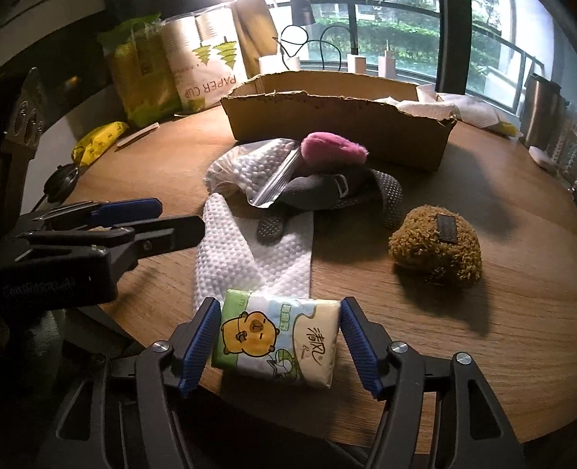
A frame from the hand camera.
In this image, the spot at pixel (210,129) is behind the spot at pixel (457,262) by roughly 21.3 cm.
The spot at pixel (440,309) is at a depth of 13.0 cm.
Measured from the camera, the spot at pixel (385,208) is 16.4 cm away.
When the spot at pixel (184,320) and the spot at pixel (373,419) are compared by distance to the camera, the closer is the spot at pixel (373,419).
The spot at pixel (98,266) has a depth from the camera of 6.0 cm.
